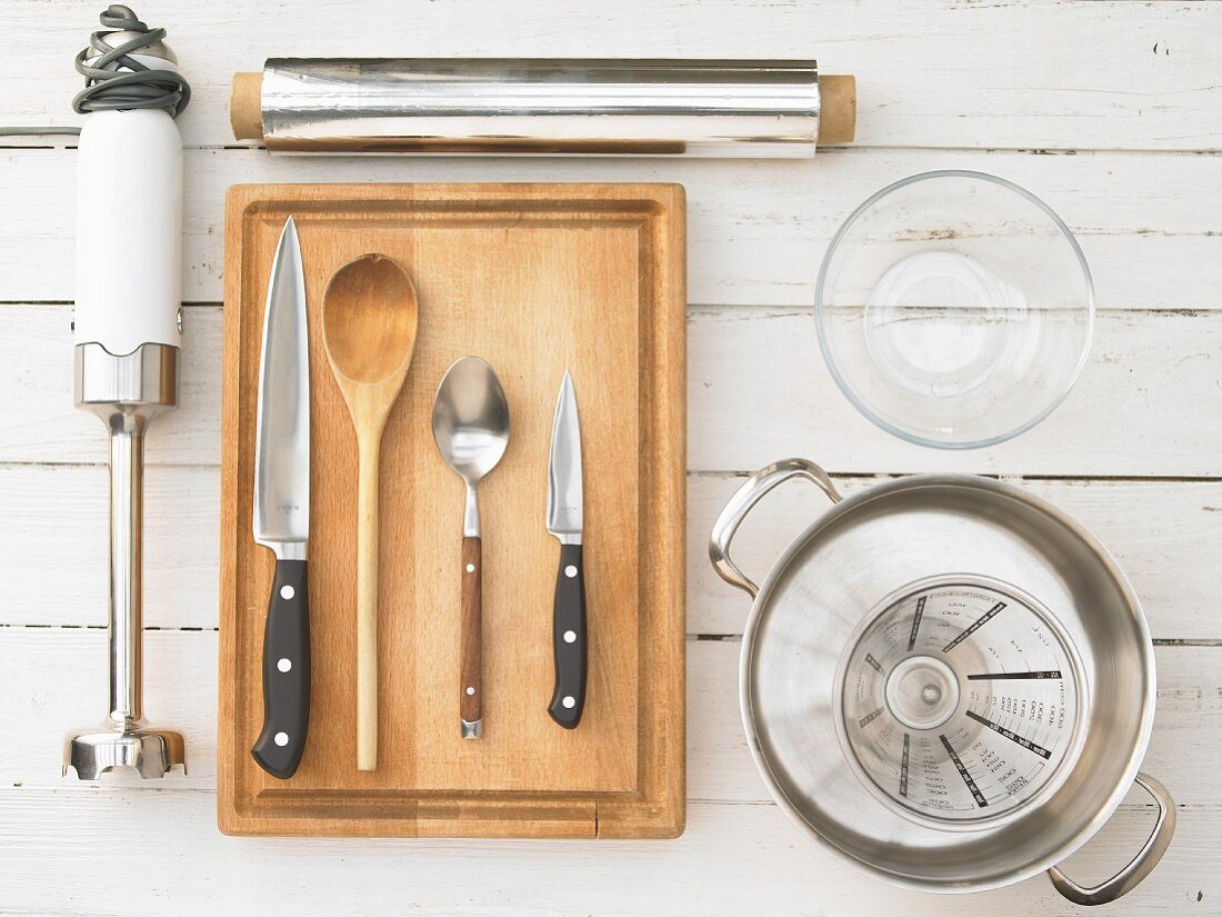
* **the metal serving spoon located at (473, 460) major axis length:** 20.1 centimeters
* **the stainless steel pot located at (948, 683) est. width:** 20.5 centimeters
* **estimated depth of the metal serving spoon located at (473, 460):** 72.0 centimeters
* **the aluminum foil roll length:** 32.6 centimeters
